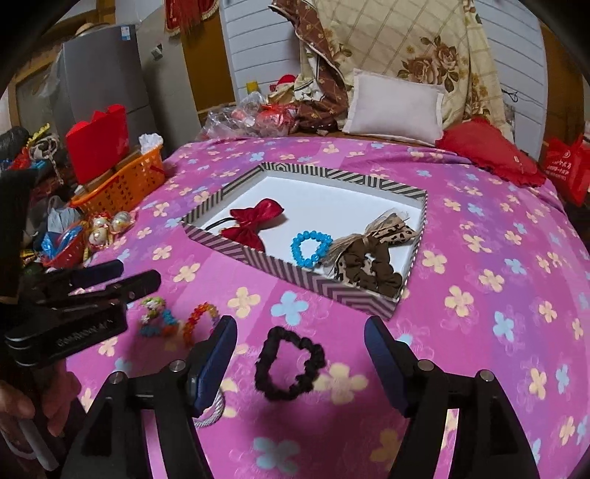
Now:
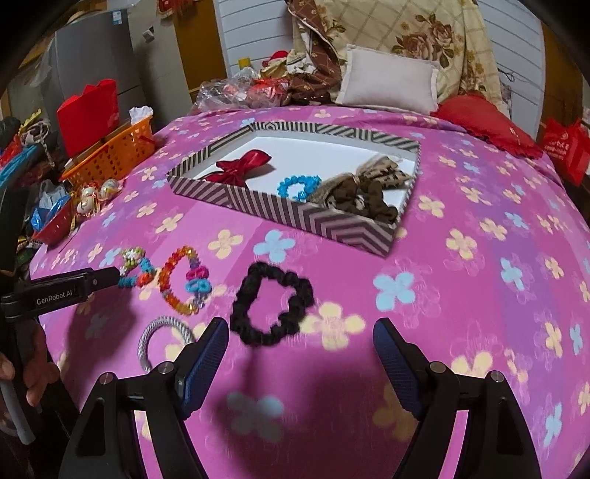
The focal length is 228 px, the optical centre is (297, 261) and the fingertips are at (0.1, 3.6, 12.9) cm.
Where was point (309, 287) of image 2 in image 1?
[321, 353]
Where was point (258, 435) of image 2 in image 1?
[279, 470]
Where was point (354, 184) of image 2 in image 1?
[363, 247]
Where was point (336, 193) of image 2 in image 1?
[346, 258]
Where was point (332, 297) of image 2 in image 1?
[341, 359]
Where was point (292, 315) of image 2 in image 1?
[307, 378]
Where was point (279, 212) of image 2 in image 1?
[294, 276]
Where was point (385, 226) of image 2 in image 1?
[390, 300]
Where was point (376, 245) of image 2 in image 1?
[381, 312]
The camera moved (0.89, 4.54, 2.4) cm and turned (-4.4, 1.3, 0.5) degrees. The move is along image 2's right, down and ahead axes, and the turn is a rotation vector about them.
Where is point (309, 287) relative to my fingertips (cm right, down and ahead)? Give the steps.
Same point in image 1: (321, 353)
Lens distortion: too large to triangulate
Estimated depth ≈ 17.0 cm
Right of the camera = (x - centre x) · depth / focal length = (309 - 297) · 17.0 / 228 = 0.9 cm
Down from the camera = (y - centre y) · depth / focal length = (287 - 261) · 17.0 / 228 = 1.9 cm
From the fingertips = (right, down, depth) - fingertips = (0.9, 1.9, 17.0) - (0.1, 3.6, 12.9) = (0.8, -1.7, 4.1) cm
Between the fingers? no
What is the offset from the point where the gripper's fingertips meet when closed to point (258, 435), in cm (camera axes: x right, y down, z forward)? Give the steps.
Same point in image 1: (279, 470)
Lens distortion: too large to triangulate
Estimated depth ≈ 11.0 cm
Right of the camera ≈ -2.4 cm
Down from the camera ≈ 10.8 cm
From the fingertips = (right, down, depth) - fingertips = (-2.4, 10.8, 11.0) - (0.1, 3.6, 12.9) = (-2.5, 7.2, -1.9) cm
Between the fingers? no
